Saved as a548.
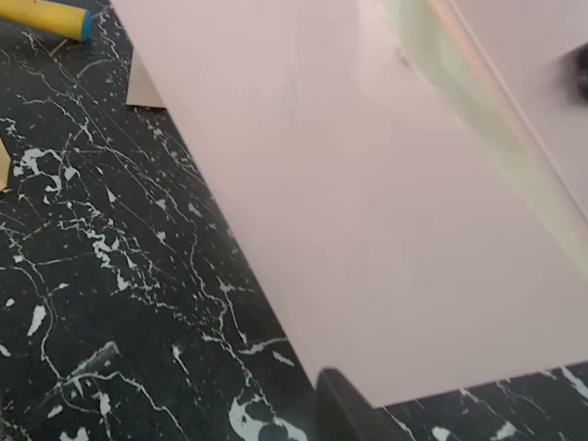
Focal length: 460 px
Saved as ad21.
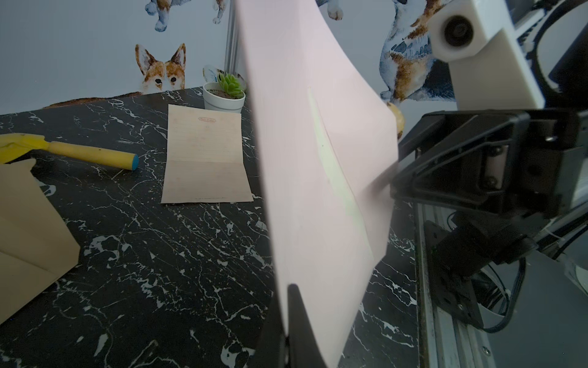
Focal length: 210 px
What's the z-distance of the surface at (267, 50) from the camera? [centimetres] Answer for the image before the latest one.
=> 16 centimeters
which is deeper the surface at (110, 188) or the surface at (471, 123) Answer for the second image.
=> the surface at (110, 188)
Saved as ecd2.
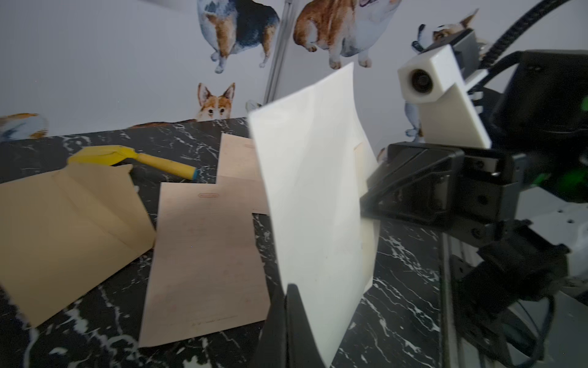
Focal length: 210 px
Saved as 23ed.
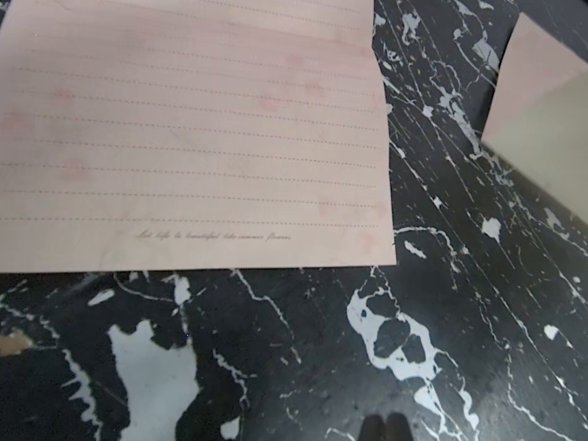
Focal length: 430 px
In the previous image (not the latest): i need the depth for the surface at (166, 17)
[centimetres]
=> 47 centimeters
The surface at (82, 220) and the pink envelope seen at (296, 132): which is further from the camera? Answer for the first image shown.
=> the surface at (82, 220)
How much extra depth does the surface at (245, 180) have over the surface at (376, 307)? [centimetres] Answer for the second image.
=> 11 centimeters
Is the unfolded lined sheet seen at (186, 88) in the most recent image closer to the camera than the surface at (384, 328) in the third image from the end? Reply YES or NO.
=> YES
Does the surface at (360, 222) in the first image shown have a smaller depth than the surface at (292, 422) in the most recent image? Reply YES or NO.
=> NO
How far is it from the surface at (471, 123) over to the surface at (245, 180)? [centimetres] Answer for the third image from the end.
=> 33 centimeters
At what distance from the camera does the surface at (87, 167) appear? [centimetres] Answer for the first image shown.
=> 28 centimeters
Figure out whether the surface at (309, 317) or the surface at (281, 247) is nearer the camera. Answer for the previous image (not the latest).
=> the surface at (281, 247)
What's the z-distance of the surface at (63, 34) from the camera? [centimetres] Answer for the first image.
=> 32 centimeters
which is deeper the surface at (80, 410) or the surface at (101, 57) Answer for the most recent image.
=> the surface at (101, 57)
